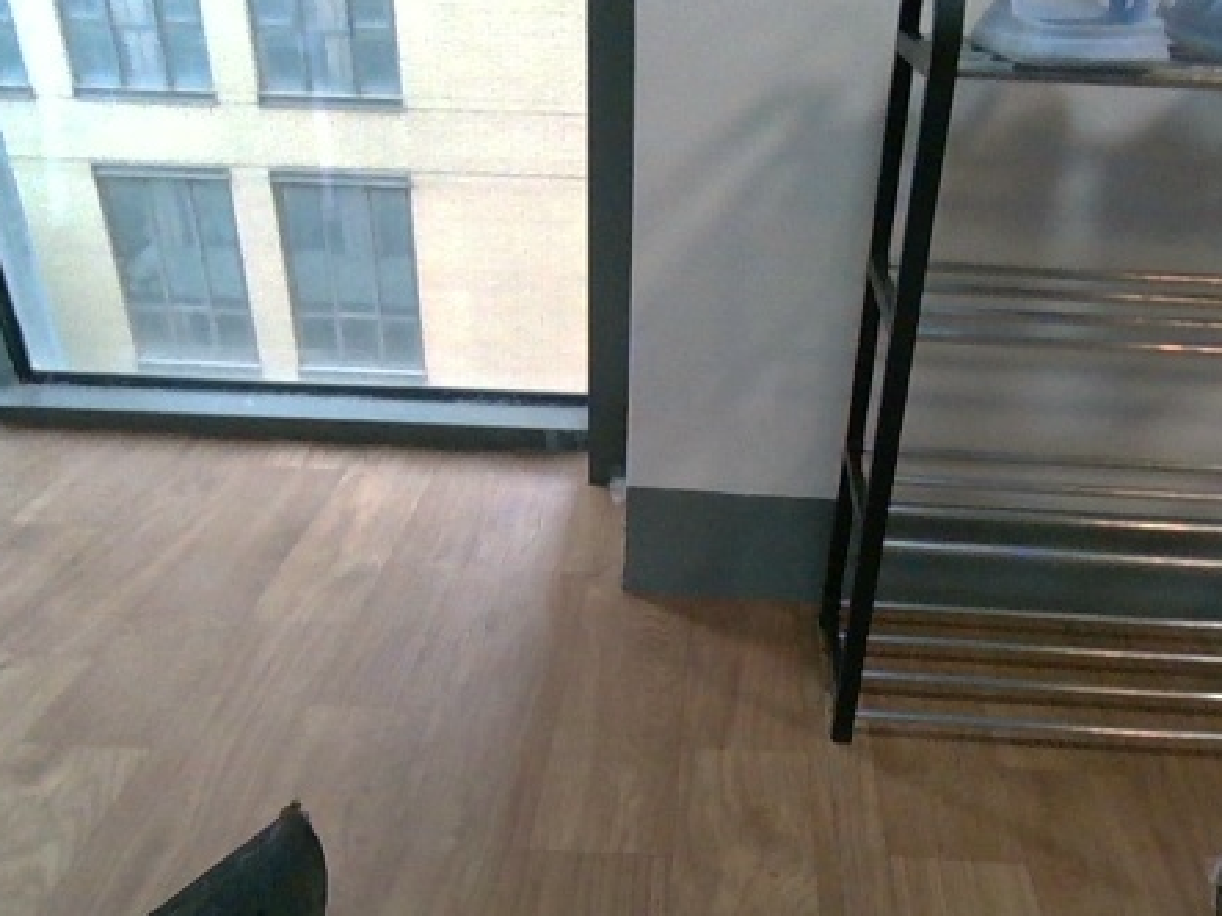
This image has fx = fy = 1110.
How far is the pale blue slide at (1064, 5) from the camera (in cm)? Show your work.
True size ≈ 10.2 cm
Opposite edges: (991, 5), (1151, 5)
Size in pixels = 1151 − 991 = 160 px
Depth = focal length × true size ÷ size in pixels = 1110 × 10.2 ÷ 160 = 70.8 cm
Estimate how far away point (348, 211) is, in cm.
142.8
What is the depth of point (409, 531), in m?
1.247
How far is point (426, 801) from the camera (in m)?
0.847
